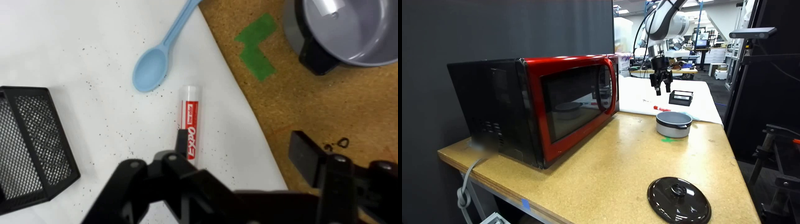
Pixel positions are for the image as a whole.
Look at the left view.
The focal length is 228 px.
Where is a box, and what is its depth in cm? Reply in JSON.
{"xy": [43, 134], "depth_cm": 22.9}
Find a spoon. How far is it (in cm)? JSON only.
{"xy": [157, 57], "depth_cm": 24.8}
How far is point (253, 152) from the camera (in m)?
0.258
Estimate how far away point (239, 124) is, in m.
0.256
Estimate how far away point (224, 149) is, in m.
0.260
